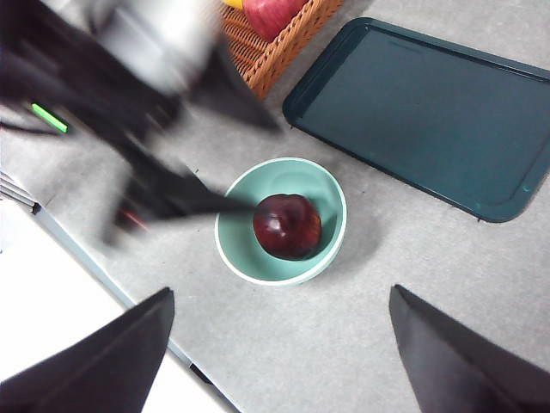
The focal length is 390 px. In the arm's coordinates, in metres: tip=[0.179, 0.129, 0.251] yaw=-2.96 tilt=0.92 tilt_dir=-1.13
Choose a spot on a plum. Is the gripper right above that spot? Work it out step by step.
Plum: at (288, 225)
Going straight down, the gripper lands at: (373, 374)
Error right in the picture ~ -0.049 m
Error up in the picture ~ 0.109 m
Picture right, in the arm's axes = (cos(yaw), sin(yaw)) = (cos(-2.96), sin(-2.96)) = (-0.984, -0.181)
Picture up, in the arm's axes = (-sin(yaw), cos(yaw)) = (0.181, -0.984)
Move = error right * picture right + error up * picture up = -0.049 * (-0.984, -0.181) + 0.109 * (0.181, -0.984) = (0.068, -0.098) m
New position = tip + move = (0.179, 0.129) + (0.068, -0.098) = (0.247, 0.031) m
Distance to move = sqrt(0.068**2 + (-0.098)**2) = 0.119 m
Lined up (within 0.02 m)? 0.119 >= 0.02, so no
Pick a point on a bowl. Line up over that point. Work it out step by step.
Bowl: at (236, 249)
Going straight down, the gripper lands at: (373, 374)
Error right in the picture ~ -0.108 m
Error up in the picture ~ 0.105 m
Picture right, in the arm's axes = (cos(yaw), sin(yaw)) = (cos(-2.96), sin(-2.96)) = (-0.984, -0.181)
Picture up, in the arm's axes = (-sin(yaw), cos(yaw)) = (0.181, -0.984)
Move = error right * picture right + error up * picture up = -0.108 * (-0.984, -0.181) + 0.105 * (0.181, -0.984) = (0.125, -0.084) m
New position = tip + move = (0.179, 0.129) + (0.125, -0.084) = (0.304, 0.045) m
Distance to move = sqrt(0.125**2 + (-0.084)**2) = 0.151 m
Lined up before the move (within 0.02 m)? 0.151 >= 0.02, so no
